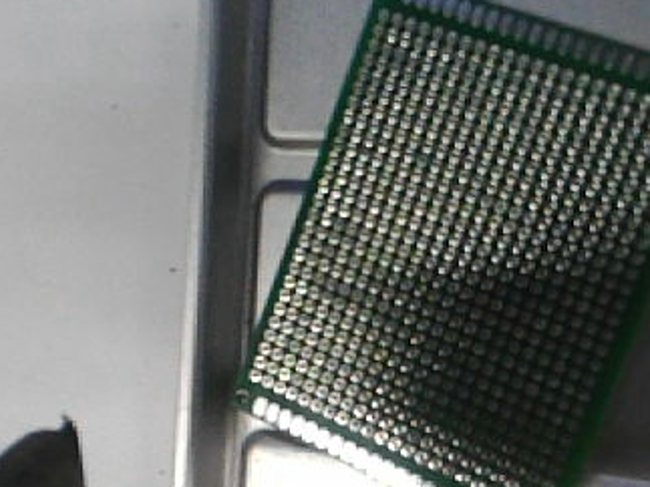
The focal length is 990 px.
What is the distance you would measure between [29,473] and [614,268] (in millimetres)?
93

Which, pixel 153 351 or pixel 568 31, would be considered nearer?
pixel 568 31

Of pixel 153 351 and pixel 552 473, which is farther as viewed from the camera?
pixel 153 351

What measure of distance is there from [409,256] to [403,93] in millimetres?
28

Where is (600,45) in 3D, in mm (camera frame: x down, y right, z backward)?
(-32, 44, -156)

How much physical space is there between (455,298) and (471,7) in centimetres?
4.9

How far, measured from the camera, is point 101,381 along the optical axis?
0.195 meters

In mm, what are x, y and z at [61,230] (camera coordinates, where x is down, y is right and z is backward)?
(-3, -52, -199)

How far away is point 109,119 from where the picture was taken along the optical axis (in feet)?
0.640

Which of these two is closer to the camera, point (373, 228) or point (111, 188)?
point (373, 228)

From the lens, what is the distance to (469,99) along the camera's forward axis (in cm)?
16.3

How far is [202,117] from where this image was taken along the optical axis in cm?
17.9

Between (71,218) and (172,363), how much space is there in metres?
0.036

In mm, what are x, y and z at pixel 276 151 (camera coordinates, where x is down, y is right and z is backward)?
(-16, -9, -178)

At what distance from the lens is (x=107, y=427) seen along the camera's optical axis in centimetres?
19.4

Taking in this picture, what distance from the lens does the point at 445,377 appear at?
16.4 centimetres

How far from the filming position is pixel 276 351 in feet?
0.580

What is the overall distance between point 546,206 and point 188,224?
68 millimetres

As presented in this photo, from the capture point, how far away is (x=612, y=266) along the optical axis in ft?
0.504

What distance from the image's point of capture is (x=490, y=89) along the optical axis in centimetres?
16.2

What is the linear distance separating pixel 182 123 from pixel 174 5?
23 millimetres
